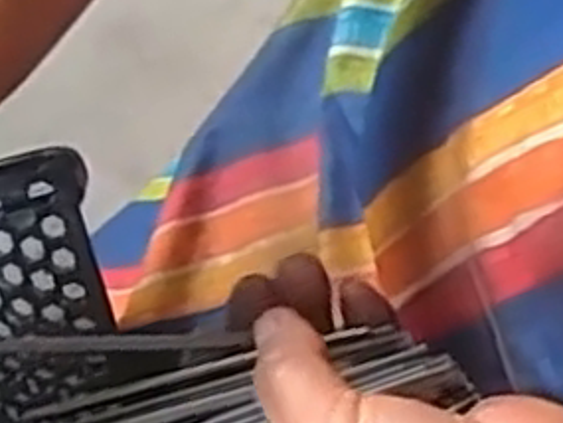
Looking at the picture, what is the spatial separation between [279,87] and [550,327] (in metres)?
0.20

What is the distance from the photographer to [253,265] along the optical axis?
1.586 ft

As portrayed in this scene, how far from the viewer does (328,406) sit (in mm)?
321

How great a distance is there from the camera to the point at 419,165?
0.39 metres

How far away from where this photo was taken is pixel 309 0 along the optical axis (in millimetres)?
515

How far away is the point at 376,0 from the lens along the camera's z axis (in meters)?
0.48

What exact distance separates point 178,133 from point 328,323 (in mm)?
728

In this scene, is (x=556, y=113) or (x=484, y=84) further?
(x=484, y=84)

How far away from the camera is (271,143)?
0.49 meters

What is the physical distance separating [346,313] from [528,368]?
6.1 centimetres

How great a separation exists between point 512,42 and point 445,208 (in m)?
0.05

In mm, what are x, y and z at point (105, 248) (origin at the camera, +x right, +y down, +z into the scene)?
(-80, 17, 566)

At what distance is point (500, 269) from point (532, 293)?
16mm

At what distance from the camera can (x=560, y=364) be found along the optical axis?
0.33 meters

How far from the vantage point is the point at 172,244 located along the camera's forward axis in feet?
1.61

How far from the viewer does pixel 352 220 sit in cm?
46.4

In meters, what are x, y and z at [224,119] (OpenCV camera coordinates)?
(-0.023, -0.036, 0.500)

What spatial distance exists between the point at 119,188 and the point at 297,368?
0.76 m

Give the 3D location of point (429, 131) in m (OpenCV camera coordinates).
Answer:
(0.044, -0.024, 0.386)
